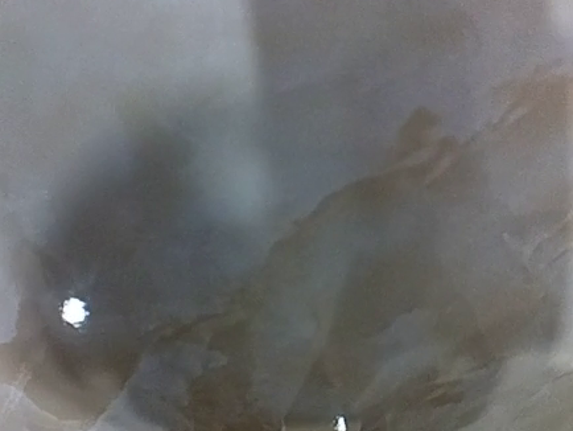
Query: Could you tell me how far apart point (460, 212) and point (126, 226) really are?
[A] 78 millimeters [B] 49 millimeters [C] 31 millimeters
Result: B
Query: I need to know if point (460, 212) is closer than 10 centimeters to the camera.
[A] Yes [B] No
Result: A
